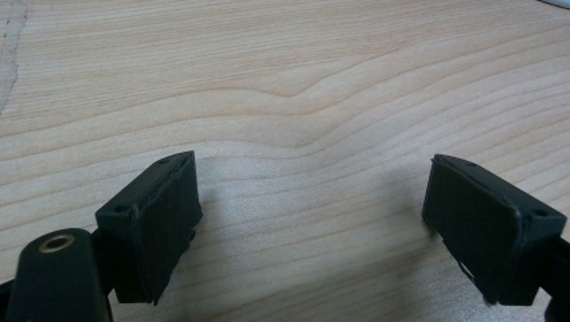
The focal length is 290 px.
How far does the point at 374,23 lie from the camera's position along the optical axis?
0.14 m

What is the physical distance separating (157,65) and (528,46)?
17.3 centimetres

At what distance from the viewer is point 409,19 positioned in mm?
145

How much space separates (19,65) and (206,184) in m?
0.11

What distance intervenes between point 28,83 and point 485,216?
0.18 metres

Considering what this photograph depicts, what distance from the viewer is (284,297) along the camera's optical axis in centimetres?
9.5

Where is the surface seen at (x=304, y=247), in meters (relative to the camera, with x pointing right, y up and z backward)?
(0.007, -0.030, -0.101)

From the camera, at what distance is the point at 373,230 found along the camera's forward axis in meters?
0.10

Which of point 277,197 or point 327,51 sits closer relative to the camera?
point 277,197

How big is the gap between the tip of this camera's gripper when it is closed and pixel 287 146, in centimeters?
1.6

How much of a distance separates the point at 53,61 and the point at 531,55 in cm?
22.1

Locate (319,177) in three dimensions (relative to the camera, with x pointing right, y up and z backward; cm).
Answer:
(1.3, -0.6, -11.2)

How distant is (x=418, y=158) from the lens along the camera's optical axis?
11.4cm

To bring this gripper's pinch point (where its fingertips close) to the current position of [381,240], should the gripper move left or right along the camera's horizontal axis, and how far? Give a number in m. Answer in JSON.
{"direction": "right", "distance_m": 0.024}

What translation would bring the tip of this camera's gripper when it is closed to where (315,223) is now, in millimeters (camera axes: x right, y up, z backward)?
(1, -15, 9)

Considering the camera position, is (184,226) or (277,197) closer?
(184,226)

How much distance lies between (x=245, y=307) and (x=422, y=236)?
2.57 inches

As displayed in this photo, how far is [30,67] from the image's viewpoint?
0.13m

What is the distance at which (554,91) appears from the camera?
12.4 cm

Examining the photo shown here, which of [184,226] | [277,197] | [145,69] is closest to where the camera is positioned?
[184,226]

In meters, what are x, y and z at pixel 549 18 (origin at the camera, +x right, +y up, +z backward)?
(0.131, 0.071, -0.144)

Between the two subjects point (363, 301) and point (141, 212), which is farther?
point (363, 301)

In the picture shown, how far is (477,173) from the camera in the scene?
72mm

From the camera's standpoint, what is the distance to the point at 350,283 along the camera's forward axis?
97mm

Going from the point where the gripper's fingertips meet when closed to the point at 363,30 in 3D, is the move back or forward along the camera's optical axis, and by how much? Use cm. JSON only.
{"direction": "forward", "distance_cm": 2.8}

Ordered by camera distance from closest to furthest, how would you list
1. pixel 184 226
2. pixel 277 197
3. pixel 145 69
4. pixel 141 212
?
pixel 141 212 → pixel 184 226 → pixel 277 197 → pixel 145 69

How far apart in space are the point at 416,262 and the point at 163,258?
0.263ft
